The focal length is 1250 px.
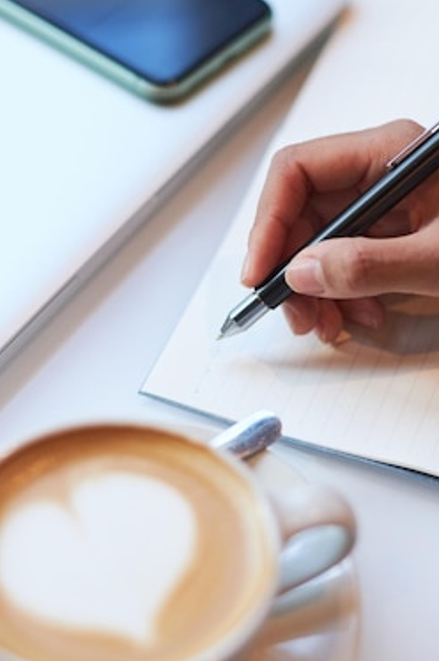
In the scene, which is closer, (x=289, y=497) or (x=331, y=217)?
(x=289, y=497)

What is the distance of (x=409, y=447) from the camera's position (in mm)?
576

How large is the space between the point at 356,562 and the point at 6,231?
0.82ft

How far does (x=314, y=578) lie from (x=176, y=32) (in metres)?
0.37

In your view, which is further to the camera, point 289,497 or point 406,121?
point 406,121

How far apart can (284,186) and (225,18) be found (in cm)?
16

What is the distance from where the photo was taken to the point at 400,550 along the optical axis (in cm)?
55

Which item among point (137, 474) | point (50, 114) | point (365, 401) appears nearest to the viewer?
point (137, 474)

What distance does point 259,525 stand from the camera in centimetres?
45

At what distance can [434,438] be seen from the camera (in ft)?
1.91

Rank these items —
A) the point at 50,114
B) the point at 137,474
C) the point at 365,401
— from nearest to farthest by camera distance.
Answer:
the point at 137,474
the point at 365,401
the point at 50,114

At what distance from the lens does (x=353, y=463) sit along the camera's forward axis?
0.58 m

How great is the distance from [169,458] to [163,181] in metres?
0.25

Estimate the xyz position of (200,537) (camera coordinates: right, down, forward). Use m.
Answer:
(-0.01, 0.07, 0.45)

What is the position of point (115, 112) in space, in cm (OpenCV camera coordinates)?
(-6, -12, 71)

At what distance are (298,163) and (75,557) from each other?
0.28 metres

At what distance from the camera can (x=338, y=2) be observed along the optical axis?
80 cm

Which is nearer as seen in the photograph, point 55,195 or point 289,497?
point 289,497

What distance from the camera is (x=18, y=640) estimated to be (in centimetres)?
41

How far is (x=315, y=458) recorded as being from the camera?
0.58m

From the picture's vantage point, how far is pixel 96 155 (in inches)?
27.1

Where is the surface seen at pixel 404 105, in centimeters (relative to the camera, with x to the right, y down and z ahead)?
(11, -13, 73)

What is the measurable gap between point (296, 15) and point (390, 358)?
0.27 metres
